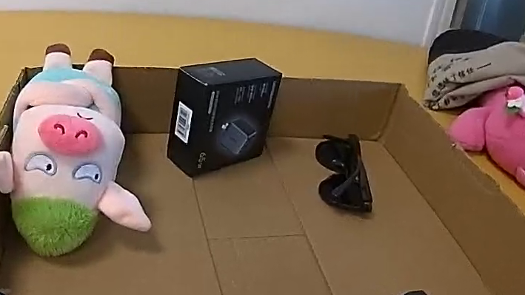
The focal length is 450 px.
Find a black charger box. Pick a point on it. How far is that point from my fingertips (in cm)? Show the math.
Where the fingertips would meet: at (201, 277), depth ≈ 13.1 cm
Black charger box: at (223, 116), depth ≈ 42.4 cm
Ahead = object depth - fingertip depth = 42.4 - 13.1 = 29.3 cm
Right of the fingertips ≈ 2.0 cm
Down from the fingertips ≈ -7.5 cm
Total distance = √(ahead² + right² + down²) = √(29.3² + 2.0² + (-7.5)²) = 30.3 cm
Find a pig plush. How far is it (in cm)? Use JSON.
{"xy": [64, 153], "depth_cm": 31.0}
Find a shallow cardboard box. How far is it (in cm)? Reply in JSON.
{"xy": [468, 182], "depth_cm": 40.2}
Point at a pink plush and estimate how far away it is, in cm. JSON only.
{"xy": [520, 138], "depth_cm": 50.7}
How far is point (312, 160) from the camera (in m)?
0.50
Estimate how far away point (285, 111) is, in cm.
51.4
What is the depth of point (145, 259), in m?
0.35
